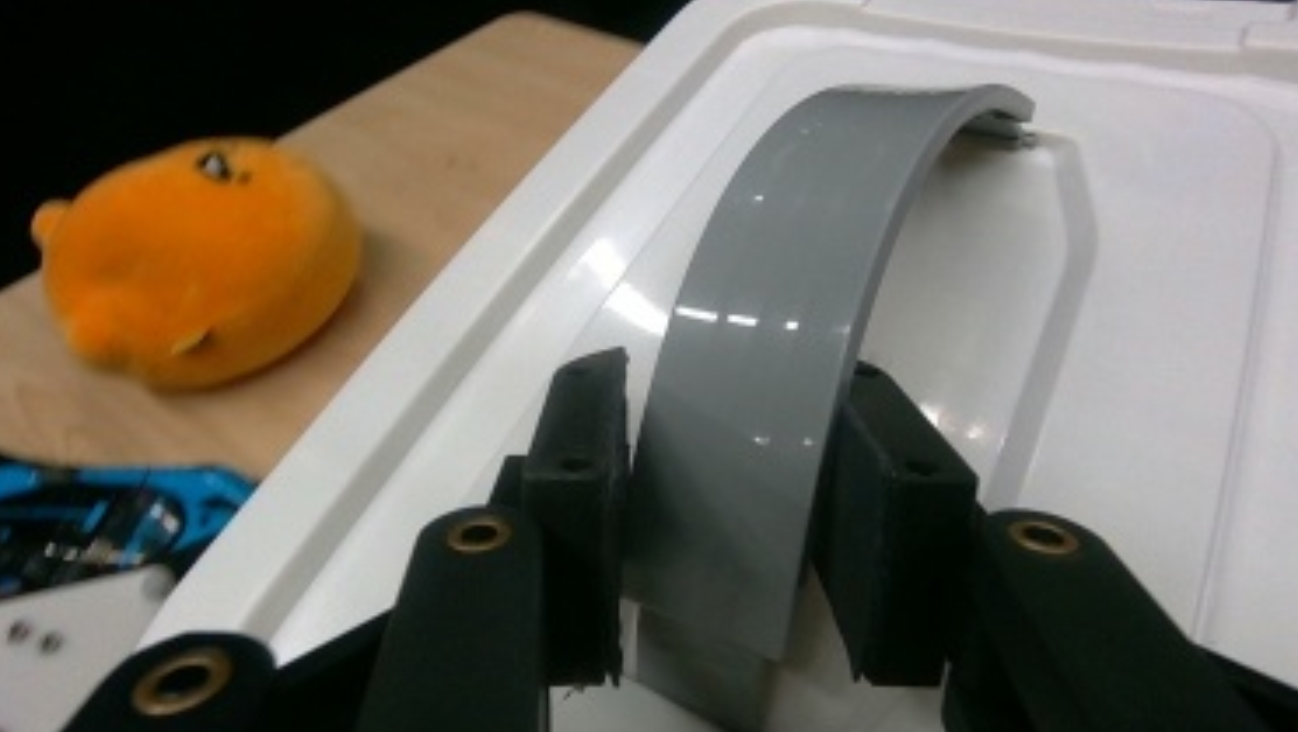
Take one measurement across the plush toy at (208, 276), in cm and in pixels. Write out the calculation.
Actual size ~ 10.8 cm
Opposite edges: (163, 151), (242, 372)
Size in pixels = sqrt((242 - 163)**2 + (372 - 151)**2) = 235 px
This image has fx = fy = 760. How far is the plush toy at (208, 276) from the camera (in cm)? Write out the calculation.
Depth = focal length * actual size / size in pixels = 760 * 10.8 / 235 = 34.9 cm
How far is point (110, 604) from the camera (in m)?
0.187
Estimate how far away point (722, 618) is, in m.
0.094
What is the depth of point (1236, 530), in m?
0.115
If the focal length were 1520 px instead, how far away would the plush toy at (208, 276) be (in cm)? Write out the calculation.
Depth = focal length * actual size / size in pixels = 1520 * 10.8 / 235 = 69.9 cm
